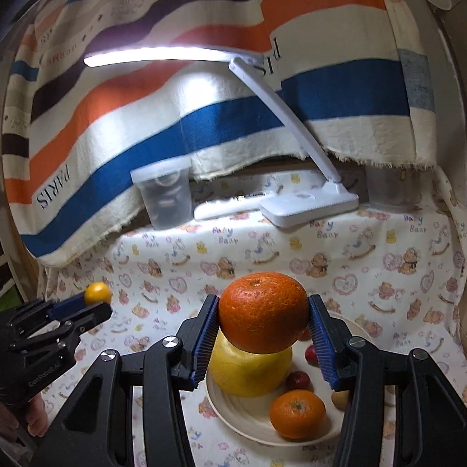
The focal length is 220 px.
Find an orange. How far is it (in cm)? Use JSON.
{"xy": [264, 308], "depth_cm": 9.9}
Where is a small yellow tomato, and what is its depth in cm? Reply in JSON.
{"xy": [97, 292], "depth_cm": 15.8}
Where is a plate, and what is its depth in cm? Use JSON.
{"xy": [246, 415], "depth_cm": 17.4}
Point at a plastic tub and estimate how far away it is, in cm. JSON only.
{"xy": [162, 182], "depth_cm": 29.8}
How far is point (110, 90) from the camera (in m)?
0.238
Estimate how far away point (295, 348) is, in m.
0.258
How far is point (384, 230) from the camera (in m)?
0.260
